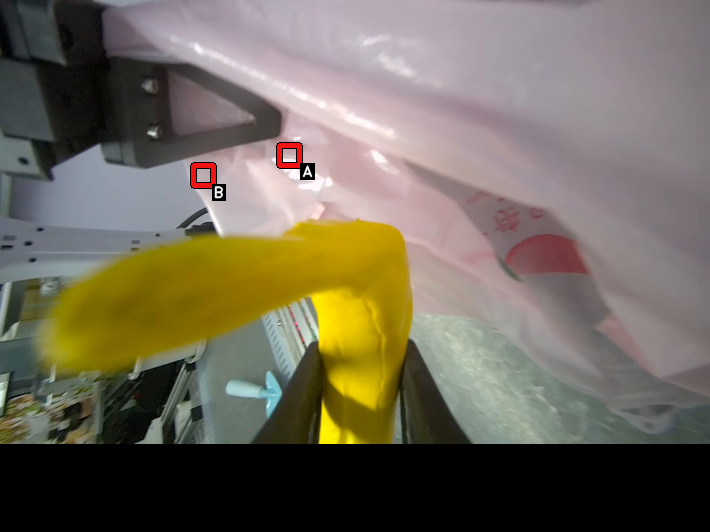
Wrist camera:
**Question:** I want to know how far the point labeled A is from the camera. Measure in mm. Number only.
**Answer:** 152

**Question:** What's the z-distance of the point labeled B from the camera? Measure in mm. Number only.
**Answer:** 145

